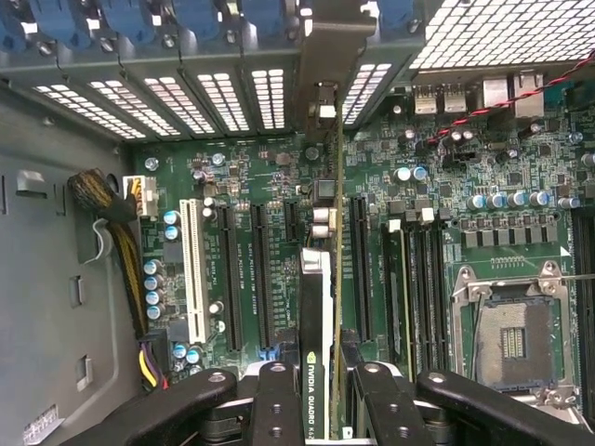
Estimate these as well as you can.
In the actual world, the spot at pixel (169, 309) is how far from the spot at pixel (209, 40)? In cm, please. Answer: 16.4 centimetres
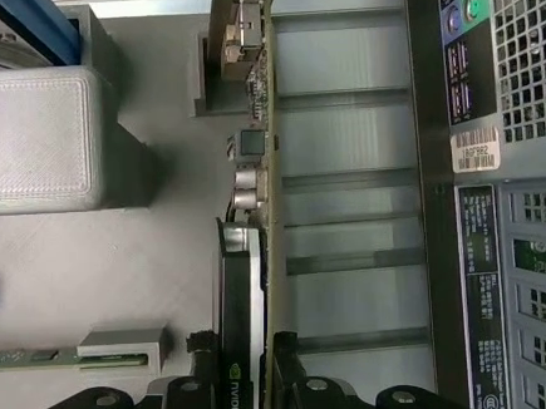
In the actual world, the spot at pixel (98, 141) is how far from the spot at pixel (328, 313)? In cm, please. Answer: 17.9 centimetres
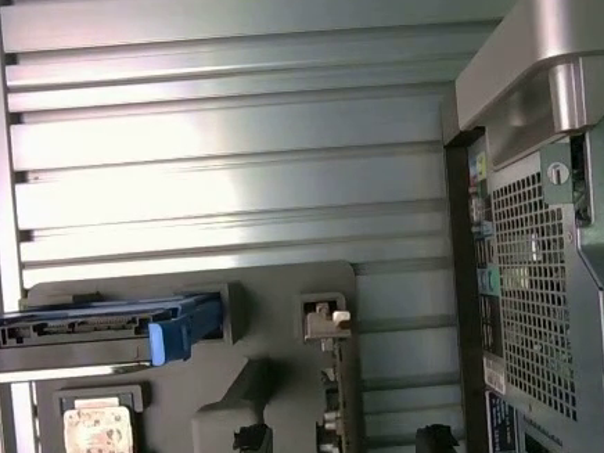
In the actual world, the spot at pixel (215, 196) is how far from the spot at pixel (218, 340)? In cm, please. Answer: 10.2 centimetres
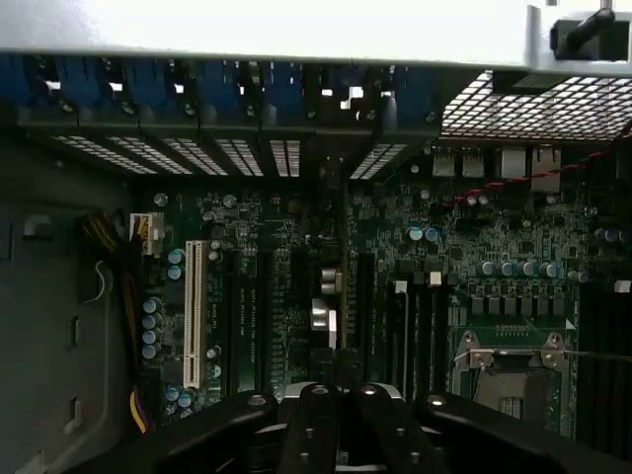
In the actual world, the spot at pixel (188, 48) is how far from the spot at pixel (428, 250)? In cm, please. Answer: 19.0 centimetres
